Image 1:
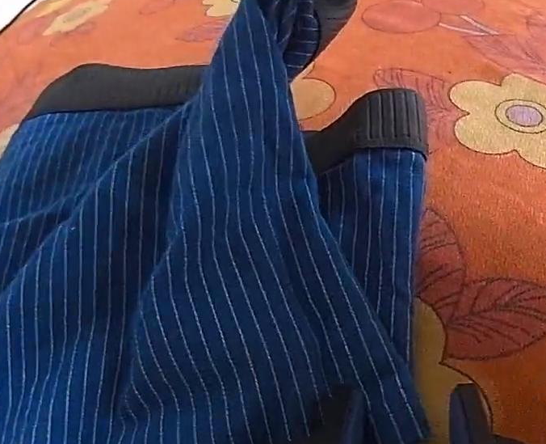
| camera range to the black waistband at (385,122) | 16.6 centimetres. |
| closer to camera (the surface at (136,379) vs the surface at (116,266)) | The surface at (136,379). |
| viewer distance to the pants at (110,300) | 15.3 centimetres. |
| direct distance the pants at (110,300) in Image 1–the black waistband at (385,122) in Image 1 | 10.8 centimetres. |
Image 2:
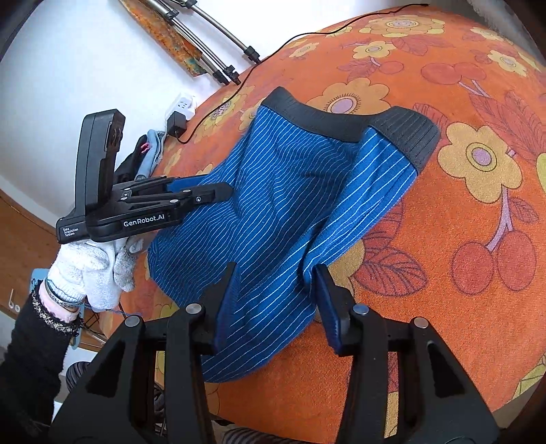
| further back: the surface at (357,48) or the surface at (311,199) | The surface at (357,48). |
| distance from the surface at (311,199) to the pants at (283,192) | 2.5 centimetres. |
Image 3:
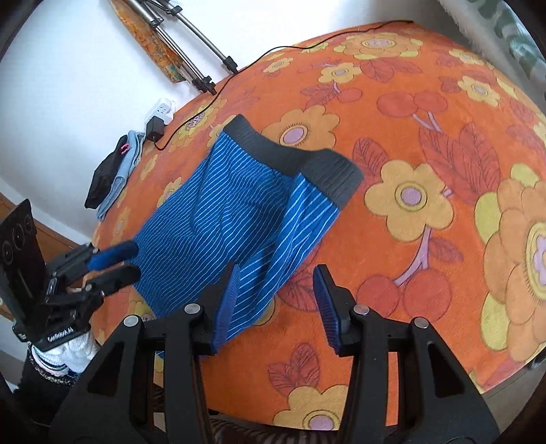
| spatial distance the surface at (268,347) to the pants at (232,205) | 12.7 centimetres. |
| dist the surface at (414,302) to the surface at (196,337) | 12.2 centimetres. |
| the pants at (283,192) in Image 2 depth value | 15.9 centimetres. |
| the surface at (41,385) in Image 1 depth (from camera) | 14.3 centimetres. |
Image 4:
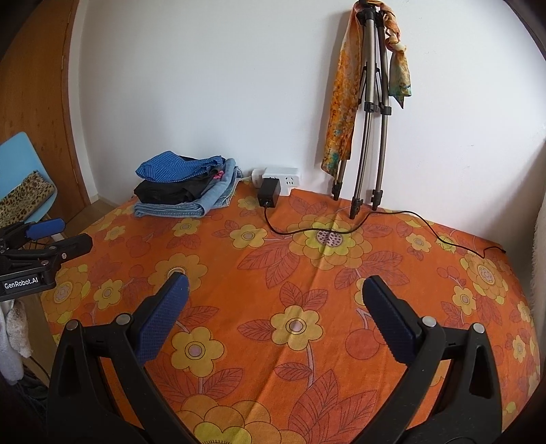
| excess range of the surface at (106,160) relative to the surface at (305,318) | 70.8 centimetres. |
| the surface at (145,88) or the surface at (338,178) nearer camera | The surface at (338,178). |
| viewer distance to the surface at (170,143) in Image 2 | 52.7 centimetres. |
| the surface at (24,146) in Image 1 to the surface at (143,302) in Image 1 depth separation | 6.4 centimetres. |
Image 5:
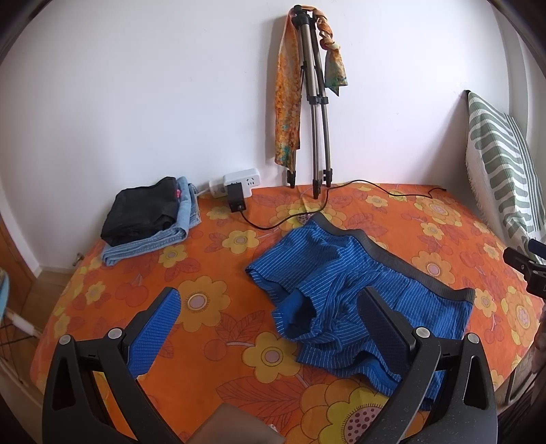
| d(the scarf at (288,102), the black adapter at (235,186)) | 24.5 centimetres. |
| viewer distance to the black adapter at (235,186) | 50.2 centimetres. |
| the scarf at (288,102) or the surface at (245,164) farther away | The surface at (245,164). |
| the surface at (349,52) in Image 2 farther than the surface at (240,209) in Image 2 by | 5.0 centimetres. |
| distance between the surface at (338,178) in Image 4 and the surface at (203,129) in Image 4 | 43.4 centimetres. |
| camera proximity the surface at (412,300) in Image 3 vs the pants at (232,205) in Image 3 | The surface at (412,300) in Image 3. |
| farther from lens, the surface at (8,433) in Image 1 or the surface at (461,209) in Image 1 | The surface at (461,209) in Image 1. |
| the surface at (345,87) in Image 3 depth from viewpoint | 22.2 centimetres. |
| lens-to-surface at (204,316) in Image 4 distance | 25.1 centimetres. |
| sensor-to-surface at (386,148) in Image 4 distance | 42.9 centimetres. |
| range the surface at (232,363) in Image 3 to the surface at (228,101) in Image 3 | 41.2 centimetres. |
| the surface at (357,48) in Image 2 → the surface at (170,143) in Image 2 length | 52.3 centimetres. |
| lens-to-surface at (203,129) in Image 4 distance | 59.7 centimetres. |
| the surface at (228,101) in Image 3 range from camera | 36.0 centimetres. |
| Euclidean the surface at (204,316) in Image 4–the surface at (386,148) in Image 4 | 49.9 centimetres. |
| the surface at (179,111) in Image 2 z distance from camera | 48.0 centimetres. |
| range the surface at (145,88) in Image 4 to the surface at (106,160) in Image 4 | 66.2 centimetres. |
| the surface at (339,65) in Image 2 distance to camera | 22.2 centimetres. |
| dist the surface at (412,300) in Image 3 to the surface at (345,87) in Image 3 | 24.6 centimetres. |
